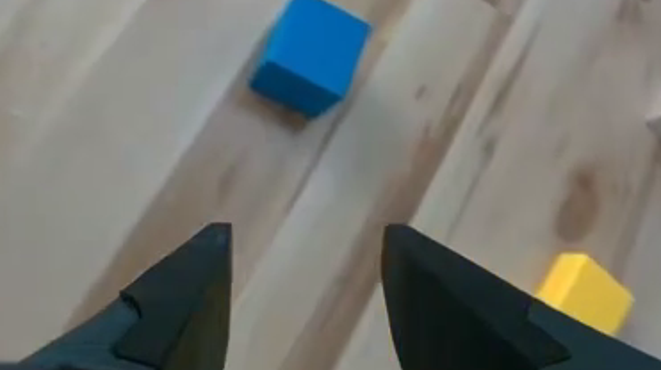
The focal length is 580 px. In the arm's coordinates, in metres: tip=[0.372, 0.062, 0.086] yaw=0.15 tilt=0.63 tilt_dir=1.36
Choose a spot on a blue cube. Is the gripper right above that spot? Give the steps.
Blue cube: at (310, 52)
Going straight down, the gripper lands at: (223, 270)
Gap right in the picture ≈ 0.023 m
Gap up in the picture ≈ 0.072 m
Picture right, in the arm's axes = (cos(yaw), sin(yaw)) = (cos(0.15), sin(0.15)) = (0.989, 0.149)
Picture up, in the arm's axes = (-sin(yaw), cos(yaw)) = (-0.149, 0.989)
Move = gap right · picture right + gap up · picture up = 0.023 · (0.989, 0.149) + 0.072 · (-0.149, 0.989) = (0.012, 0.075) m
Goal = tip + move = (0.372, 0.062) + (0.012, 0.075) = (0.384, 0.137) m
Length of the move = √(0.012² + 0.075²) = 0.076 m
Lined up (within 0.02 m)? 0.076 ≥ 0.02, so no
